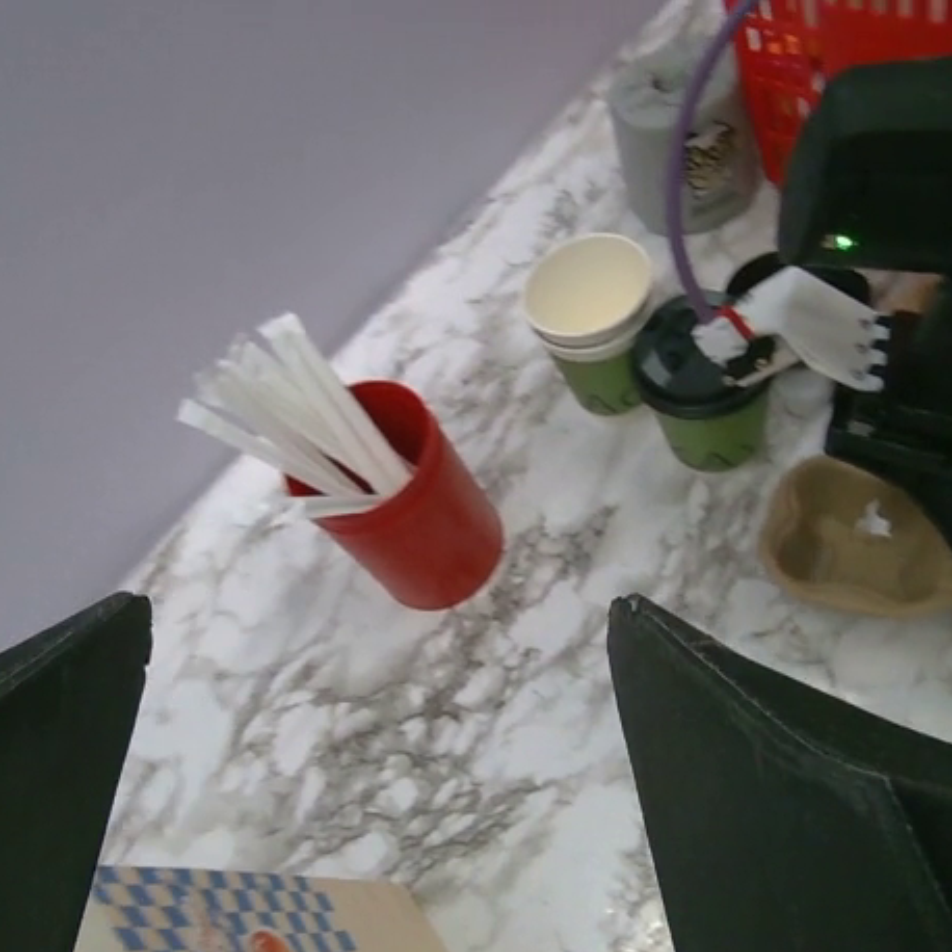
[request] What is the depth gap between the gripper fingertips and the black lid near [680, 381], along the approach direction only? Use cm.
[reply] Approximately 29.2 centimeters.
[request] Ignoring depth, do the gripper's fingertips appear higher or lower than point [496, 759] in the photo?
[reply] Higher.
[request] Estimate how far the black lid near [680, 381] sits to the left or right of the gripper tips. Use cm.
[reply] Right by 17.0 centimeters.
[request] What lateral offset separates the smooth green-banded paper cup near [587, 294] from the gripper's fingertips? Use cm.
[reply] Right by 12.5 centimeters.
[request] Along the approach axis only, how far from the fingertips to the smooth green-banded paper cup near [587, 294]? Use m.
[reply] Approximately 0.379 meters.
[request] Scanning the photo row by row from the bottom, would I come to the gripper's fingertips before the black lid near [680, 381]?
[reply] Yes.
